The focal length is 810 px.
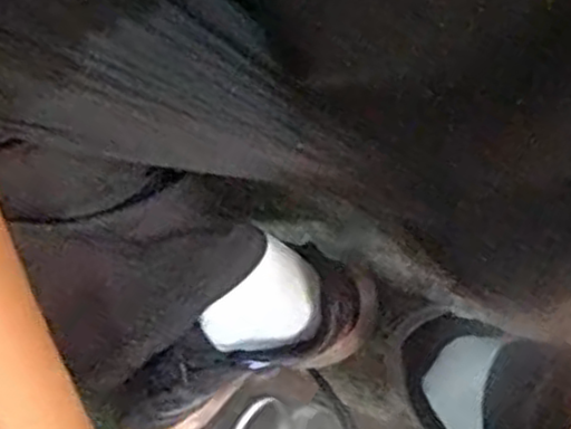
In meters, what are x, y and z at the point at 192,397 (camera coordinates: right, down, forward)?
(-0.068, 0.135, 0.598)

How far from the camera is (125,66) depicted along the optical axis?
43.2cm

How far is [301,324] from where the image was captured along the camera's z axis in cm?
58.8

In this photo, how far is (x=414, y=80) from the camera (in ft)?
1.591

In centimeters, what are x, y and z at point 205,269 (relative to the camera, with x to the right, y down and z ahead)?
(-5.1, 3.7, 54.2)

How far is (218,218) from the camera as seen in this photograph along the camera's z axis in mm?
526

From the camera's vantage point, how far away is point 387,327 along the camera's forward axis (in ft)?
2.208

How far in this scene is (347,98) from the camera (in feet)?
1.577

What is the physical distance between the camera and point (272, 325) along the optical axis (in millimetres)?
578

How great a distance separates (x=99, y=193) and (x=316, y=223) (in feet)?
0.781

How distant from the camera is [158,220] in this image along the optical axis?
1.681 ft

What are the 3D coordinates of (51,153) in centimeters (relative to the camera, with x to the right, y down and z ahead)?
(-12.4, -3.1, 45.9)

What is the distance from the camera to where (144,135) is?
0.449m
